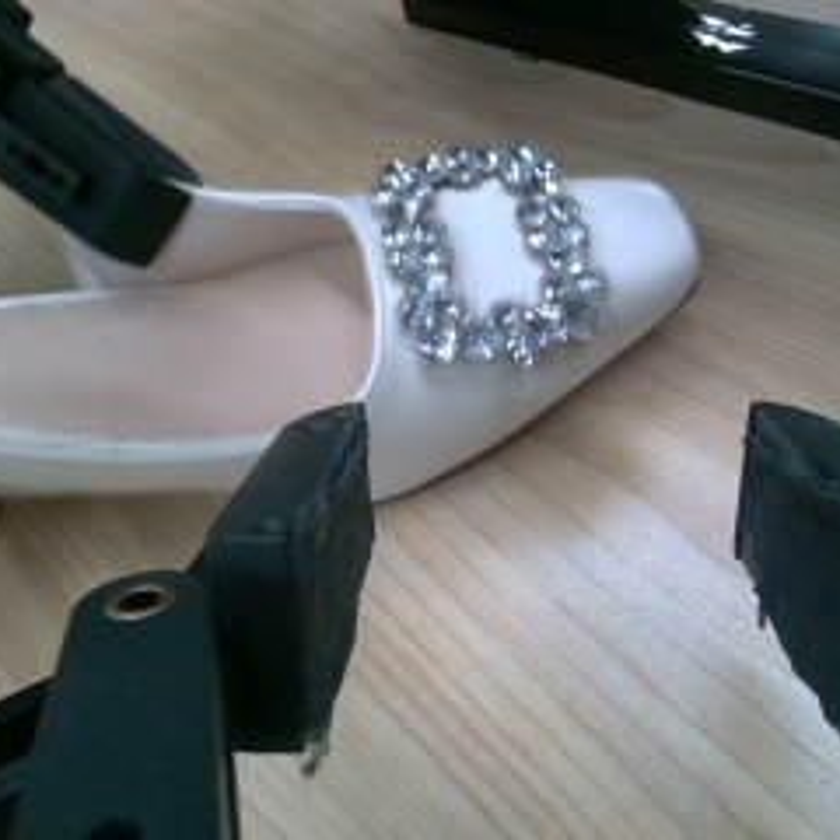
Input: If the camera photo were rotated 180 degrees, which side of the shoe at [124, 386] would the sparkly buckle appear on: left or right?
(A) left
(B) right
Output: A
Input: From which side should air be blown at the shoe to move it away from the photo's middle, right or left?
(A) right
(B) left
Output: A
